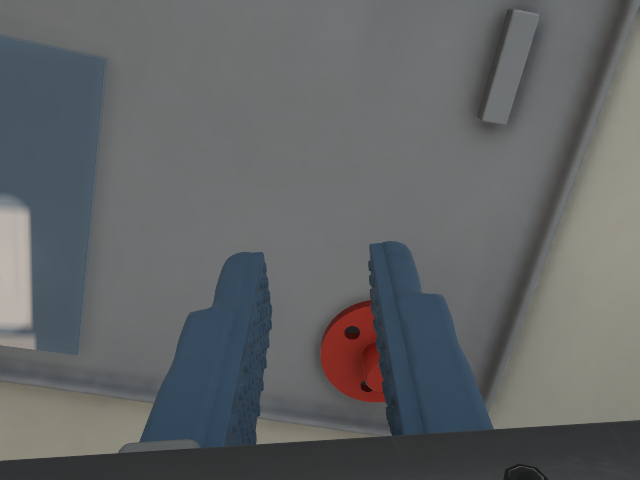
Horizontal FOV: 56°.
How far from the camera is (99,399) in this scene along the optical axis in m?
0.29

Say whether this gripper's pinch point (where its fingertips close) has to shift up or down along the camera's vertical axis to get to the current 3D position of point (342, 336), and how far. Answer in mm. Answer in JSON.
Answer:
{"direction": "down", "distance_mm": 32}

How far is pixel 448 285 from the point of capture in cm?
26.2

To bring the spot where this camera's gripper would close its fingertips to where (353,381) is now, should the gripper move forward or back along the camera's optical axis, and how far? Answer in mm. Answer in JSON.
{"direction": "forward", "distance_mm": 114}

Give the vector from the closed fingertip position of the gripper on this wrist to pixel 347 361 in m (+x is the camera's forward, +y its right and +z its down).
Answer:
(0.109, 0.013, 0.044)

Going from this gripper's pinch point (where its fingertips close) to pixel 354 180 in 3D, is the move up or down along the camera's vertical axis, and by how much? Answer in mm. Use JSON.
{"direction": "up", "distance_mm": 35}

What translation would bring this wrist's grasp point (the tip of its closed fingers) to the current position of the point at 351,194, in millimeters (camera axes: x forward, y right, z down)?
(82, 13, -29)

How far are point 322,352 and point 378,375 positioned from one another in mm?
29

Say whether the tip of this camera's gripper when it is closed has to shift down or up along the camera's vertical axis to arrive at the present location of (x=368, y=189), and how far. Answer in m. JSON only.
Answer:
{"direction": "up", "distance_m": 0.031}

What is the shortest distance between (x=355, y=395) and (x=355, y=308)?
0.05 m

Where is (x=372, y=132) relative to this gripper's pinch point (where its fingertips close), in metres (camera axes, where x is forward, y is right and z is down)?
(0.071, 0.021, -0.053)

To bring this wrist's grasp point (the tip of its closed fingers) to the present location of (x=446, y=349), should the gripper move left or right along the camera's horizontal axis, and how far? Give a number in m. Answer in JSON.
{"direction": "right", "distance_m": 0.024}

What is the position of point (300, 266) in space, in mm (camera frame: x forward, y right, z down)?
(259, -8, 11)

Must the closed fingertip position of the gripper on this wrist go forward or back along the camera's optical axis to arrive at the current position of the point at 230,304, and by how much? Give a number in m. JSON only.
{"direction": "back", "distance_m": 0.030}

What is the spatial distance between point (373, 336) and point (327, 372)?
28 millimetres

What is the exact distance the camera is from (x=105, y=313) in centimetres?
26.9

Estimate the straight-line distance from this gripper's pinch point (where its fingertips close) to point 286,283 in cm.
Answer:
10.0

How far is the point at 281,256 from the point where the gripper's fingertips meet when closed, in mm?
95

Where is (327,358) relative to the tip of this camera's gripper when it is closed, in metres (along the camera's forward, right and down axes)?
(0.109, 0.004, 0.043)

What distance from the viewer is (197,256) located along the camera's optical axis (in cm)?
25.7
